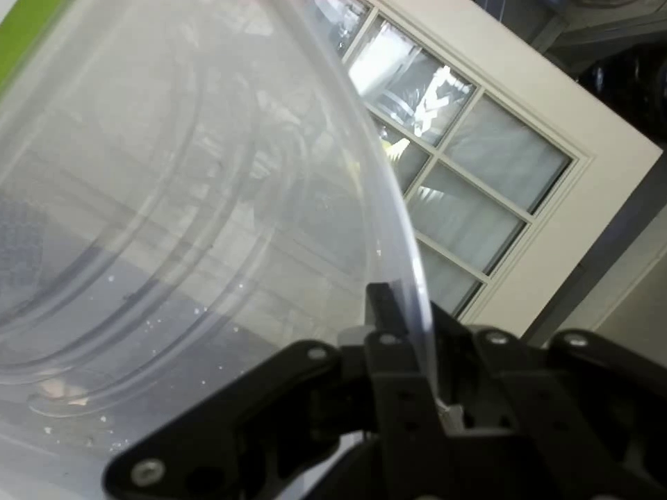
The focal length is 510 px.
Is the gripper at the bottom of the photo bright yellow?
No, it's black.

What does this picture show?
A black gripper is at the rim of a clear, ridged plastic item, with a white door with glass panes in the background.

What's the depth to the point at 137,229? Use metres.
0.18

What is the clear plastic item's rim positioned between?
The black gripper's jaws

